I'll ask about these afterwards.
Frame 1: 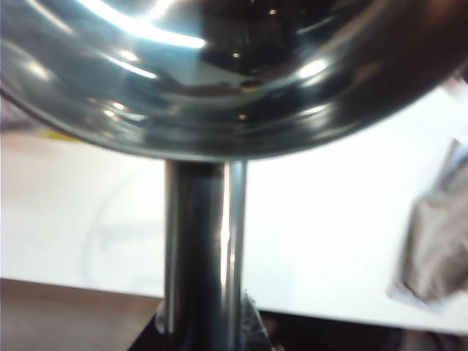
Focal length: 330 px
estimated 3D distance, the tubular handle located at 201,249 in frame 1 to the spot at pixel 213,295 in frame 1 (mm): 11
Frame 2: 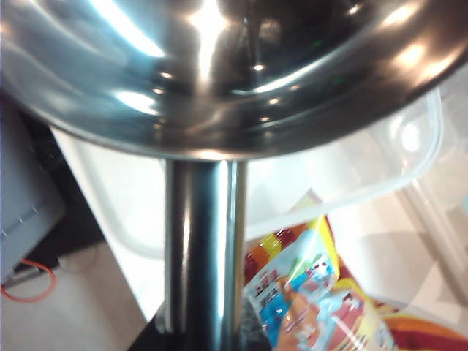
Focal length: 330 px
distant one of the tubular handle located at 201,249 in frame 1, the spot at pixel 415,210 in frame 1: spot at pixel 415,210 in frame 1
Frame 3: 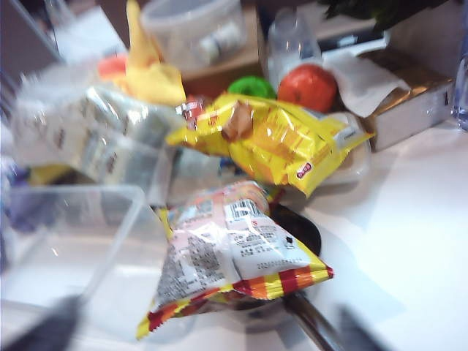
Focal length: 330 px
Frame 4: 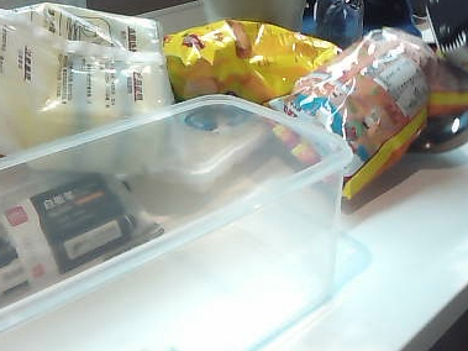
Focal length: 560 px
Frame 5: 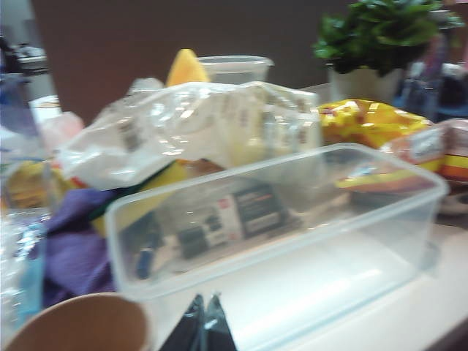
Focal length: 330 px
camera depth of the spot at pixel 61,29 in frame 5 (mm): 616
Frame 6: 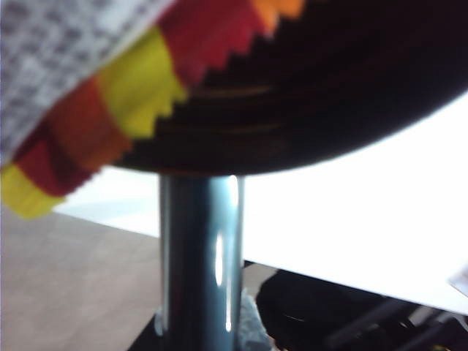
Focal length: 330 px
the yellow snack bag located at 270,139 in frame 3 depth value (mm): 338
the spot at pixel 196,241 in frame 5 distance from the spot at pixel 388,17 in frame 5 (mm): 522
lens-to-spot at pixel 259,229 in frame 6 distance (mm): 211
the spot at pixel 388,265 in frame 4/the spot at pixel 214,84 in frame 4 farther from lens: spot at pixel 214,84 in frame 4
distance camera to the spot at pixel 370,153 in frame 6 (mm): 202
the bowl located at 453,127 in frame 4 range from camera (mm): 481
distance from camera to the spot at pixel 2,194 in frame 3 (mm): 554
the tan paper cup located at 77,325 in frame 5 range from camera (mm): 199
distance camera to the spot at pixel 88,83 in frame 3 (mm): 424
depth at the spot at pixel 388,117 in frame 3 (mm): 373
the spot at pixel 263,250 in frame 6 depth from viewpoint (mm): 227
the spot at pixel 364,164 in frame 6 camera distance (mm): 207
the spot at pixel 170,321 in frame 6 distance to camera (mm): 76
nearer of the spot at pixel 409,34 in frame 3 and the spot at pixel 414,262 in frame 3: spot at pixel 414,262 in frame 3
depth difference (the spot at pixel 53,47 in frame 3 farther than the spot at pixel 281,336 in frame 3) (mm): 542
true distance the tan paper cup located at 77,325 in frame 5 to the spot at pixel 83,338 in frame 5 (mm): 10
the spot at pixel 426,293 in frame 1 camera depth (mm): 535
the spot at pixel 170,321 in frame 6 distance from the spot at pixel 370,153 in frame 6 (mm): 165
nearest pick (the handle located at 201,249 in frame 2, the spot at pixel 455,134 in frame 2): handle located at 201,249 in frame 2
